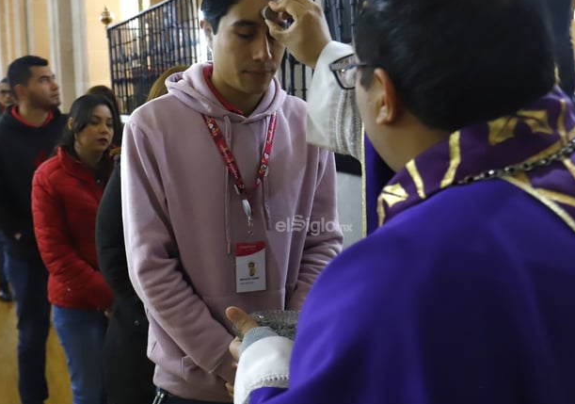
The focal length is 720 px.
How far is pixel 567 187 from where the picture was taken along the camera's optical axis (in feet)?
2.67

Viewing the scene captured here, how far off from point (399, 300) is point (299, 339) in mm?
161

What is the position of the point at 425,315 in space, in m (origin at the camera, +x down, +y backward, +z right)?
(0.12, -0.75, 0.14)

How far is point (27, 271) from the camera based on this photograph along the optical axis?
3599 mm

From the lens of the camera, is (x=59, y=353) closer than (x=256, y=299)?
No

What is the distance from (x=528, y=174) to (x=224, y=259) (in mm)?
937

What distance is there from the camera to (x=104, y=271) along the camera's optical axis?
2.17 metres

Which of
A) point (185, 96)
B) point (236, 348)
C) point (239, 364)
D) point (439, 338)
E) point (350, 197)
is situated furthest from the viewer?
point (350, 197)

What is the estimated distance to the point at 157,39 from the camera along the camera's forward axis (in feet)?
25.0

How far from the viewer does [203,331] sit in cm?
157

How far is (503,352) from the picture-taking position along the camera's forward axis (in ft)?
2.47

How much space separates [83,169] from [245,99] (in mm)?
1543

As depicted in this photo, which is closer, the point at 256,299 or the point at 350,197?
the point at 256,299

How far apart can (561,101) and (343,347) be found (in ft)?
1.29

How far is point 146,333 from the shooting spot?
6.74 feet

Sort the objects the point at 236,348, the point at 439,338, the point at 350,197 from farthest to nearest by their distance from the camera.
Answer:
the point at 350,197
the point at 236,348
the point at 439,338

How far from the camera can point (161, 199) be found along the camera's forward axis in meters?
1.59

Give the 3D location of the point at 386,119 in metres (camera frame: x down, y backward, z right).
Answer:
(-0.10, -0.90, 0.12)

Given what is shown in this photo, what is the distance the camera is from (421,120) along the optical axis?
88 centimetres

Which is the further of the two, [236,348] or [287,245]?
[287,245]

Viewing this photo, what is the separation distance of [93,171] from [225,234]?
160 centimetres

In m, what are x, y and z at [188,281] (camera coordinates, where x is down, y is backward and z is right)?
(0.18, -1.65, -0.23)

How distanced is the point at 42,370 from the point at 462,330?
3.23m
